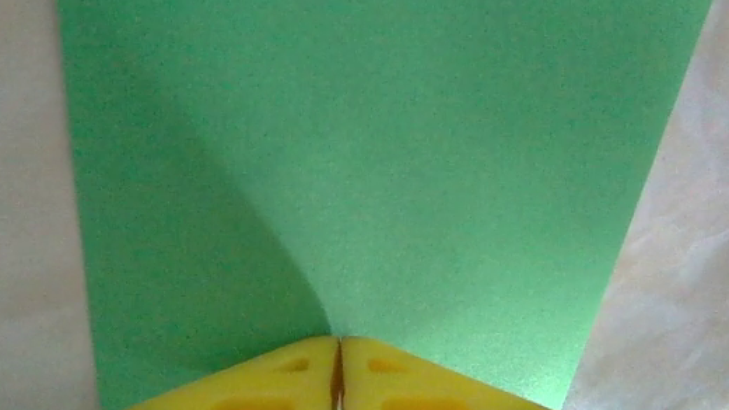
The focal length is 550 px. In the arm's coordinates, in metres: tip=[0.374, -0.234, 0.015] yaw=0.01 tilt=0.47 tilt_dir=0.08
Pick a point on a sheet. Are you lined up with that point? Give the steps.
Sheet: at (371, 143)
Spot straight below the gripper: (337, 360)
Gap right in the image ≈ 0.003 m
Gap up in the image ≈ 0.040 m
Image right, in the arm's axes = (cos(yaw), sin(yaw)) = (cos(0.01), sin(0.01)) = (1.000, 0.010)
Image up, in the arm's axes = (-sin(yaw), cos(yaw)) = (-0.010, 1.000)
Move = gap right × image right + gap up × image up = 0.003 × (1.000, 0.010) + 0.040 × (-0.010, 1.000) = (0.003, 0.040) m
Target = tip + move = (0.374, -0.234) + (0.003, 0.040) = (0.377, -0.194) m
Distance to move = √(0.003² + 0.040²) = 0.040 m
Lined up (within 0.02 m)? 0.040 ≥ 0.02, so no
